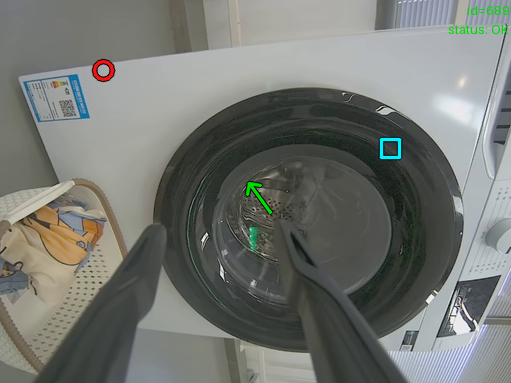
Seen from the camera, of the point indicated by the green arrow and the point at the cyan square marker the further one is the point indicated by the green arrow.
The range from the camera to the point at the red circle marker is 14 inches.
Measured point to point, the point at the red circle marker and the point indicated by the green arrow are 11 inches apart.
